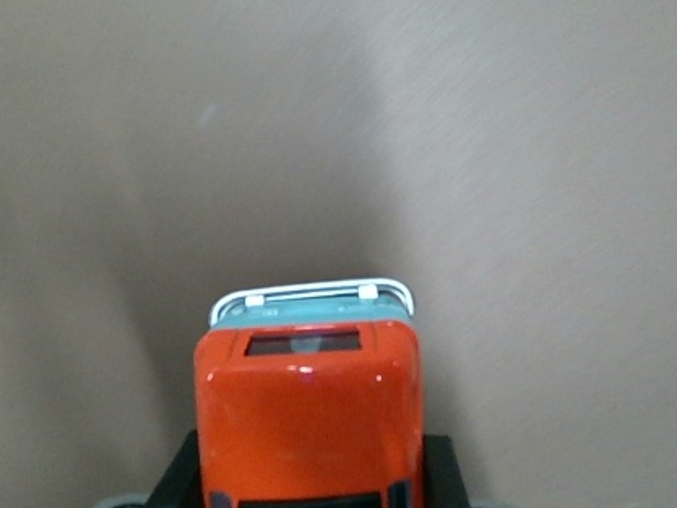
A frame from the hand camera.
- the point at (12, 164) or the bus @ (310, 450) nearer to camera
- the bus @ (310, 450)
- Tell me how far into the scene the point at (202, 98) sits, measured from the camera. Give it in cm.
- approximately 16.4 centimetres
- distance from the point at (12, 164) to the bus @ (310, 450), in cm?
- approximately 11.1 centimetres
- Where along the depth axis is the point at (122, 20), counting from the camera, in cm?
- approximately 16.2 centimetres
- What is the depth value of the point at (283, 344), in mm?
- approximately 125 millimetres
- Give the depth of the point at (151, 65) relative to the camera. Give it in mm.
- approximately 163 millimetres
